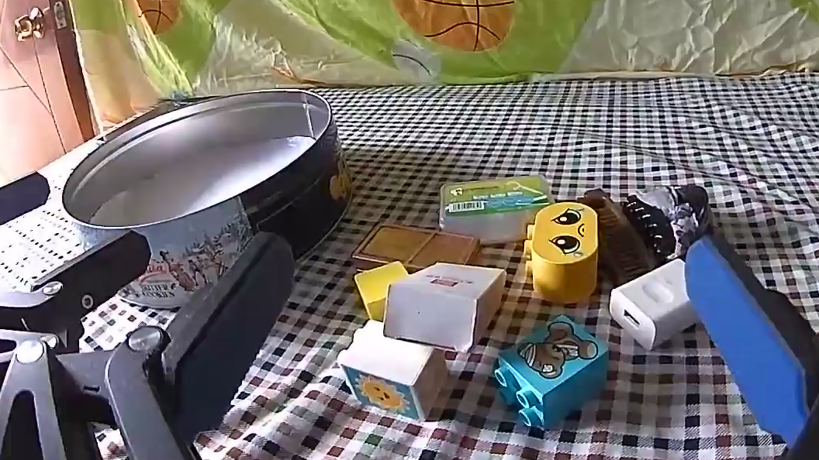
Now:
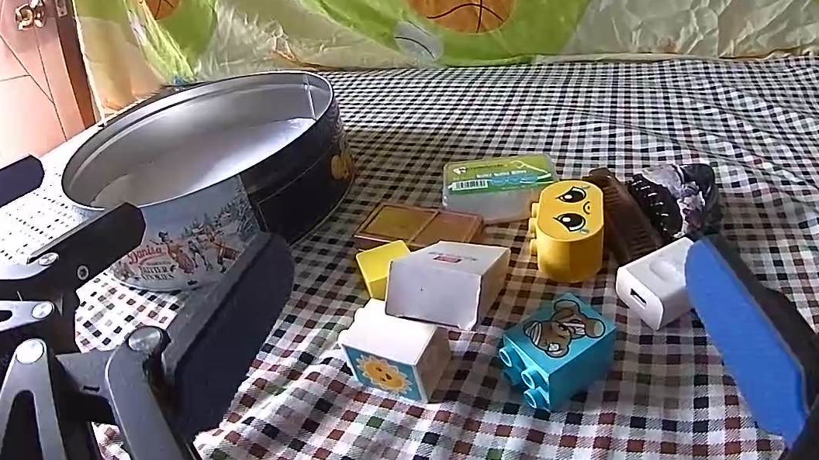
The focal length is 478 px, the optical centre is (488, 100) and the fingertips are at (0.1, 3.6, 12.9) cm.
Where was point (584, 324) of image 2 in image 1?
[577, 346]
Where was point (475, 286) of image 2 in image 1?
[471, 310]
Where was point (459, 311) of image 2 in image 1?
[455, 334]
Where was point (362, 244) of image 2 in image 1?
[360, 264]
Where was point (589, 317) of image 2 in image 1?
[582, 339]
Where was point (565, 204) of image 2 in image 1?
[560, 226]
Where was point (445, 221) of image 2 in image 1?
[442, 241]
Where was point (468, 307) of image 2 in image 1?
[464, 329]
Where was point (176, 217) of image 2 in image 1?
[177, 236]
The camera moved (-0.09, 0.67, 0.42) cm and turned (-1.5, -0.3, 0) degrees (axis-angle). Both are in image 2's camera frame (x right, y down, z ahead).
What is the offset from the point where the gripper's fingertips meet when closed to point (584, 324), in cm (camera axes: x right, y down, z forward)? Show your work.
Same point in image 1: (577, 346)
Lens distortion: too large to triangulate
Estimated depth ≈ 18.3 cm
Right of the camera ≈ 4.1 cm
Down from the camera ≈ 9.5 cm
From the fingertips = (right, down, depth) − fingertips = (4.1, 9.5, 18.3) − (0.1, 3.6, 12.9) = (4.0, 5.9, 5.4) cm
Between the fingers? no
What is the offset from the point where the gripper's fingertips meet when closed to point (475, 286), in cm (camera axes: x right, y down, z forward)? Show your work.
Same point in image 1: (471, 310)
Lens distortion: small
Without the rotation = (471, 310) rotated by (1.5, 0.3, 0) degrees = (474, 295)
Shift in y = 295 − 286 = 9 px, too small to triangulate
Estimated depth ≈ 18.1 cm
Right of the camera ≈ -0.5 cm
Down from the camera ≈ 7.5 cm
From the fingertips = (right, down, depth) − fingertips = (-0.5, 7.5, 18.1) − (0.1, 3.6, 12.9) = (-0.6, 3.9, 5.2) cm
Between the fingers? no
